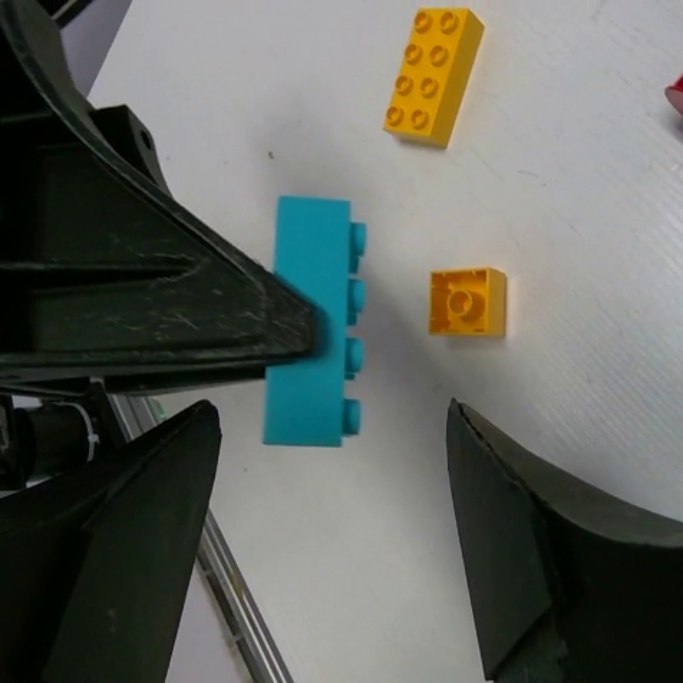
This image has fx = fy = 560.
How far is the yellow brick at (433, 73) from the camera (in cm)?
30.1
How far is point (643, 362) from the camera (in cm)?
24.0
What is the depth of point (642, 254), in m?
0.24
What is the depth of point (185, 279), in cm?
13.5
